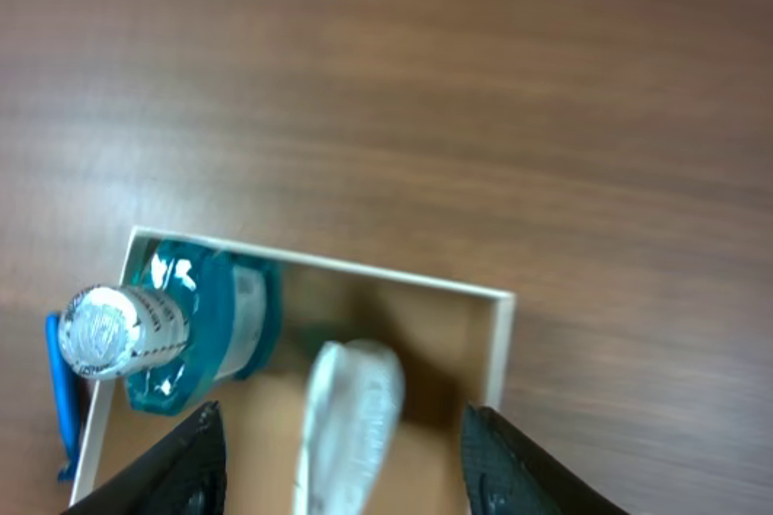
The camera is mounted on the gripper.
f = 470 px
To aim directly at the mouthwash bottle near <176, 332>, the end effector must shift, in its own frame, down.
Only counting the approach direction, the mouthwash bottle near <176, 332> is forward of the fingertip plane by 3.0 inches.
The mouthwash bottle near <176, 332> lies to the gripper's left.
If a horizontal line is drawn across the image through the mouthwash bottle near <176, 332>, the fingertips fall below it.
